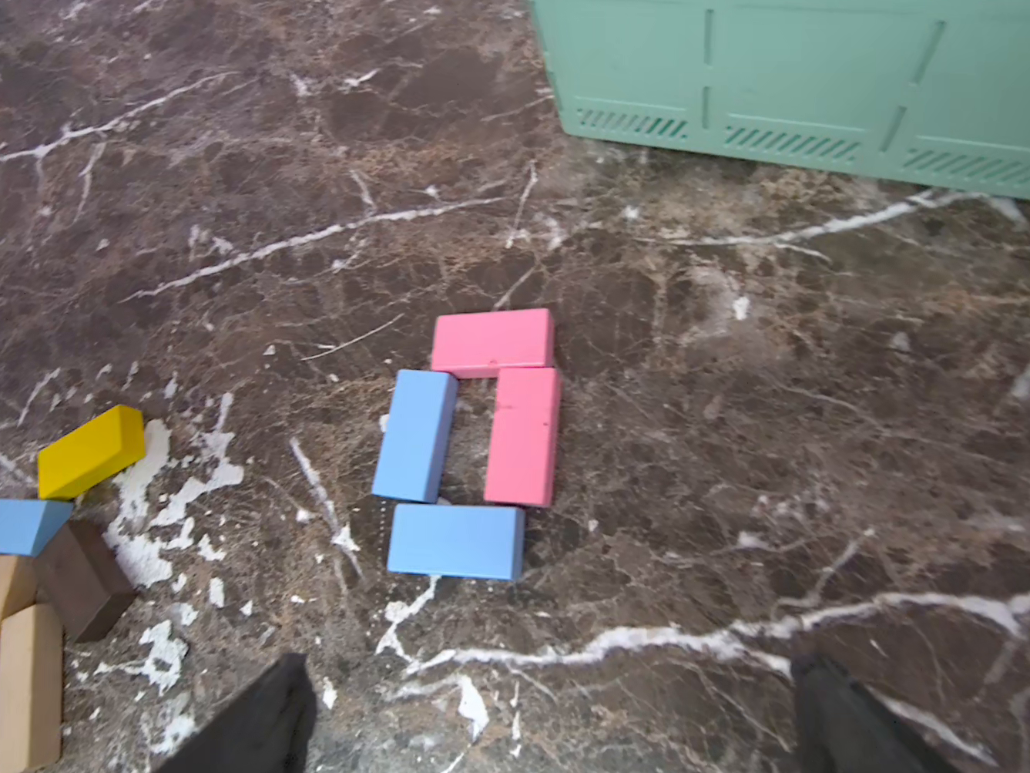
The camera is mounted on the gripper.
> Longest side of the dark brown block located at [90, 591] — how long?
Maybe 6.2 cm.
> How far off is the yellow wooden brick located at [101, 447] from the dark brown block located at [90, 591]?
I get 7.6 cm.
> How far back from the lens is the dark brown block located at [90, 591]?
Estimated at 27.6 cm.
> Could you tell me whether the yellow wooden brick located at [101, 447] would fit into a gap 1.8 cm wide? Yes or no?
No.
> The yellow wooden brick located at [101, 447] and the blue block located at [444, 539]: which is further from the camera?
The farther one is the yellow wooden brick.
